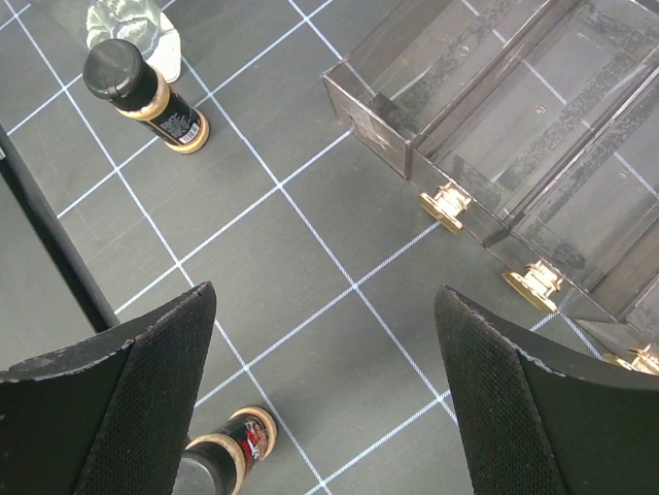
| the black-capped small bottle located at [117, 76] physical width | 3.6 cm |
| the black-capped small bottle located at [117, 76] span | 10.7 cm |
| the black-capped small bottle located at [117, 76] observed depth | 25.1 cm |
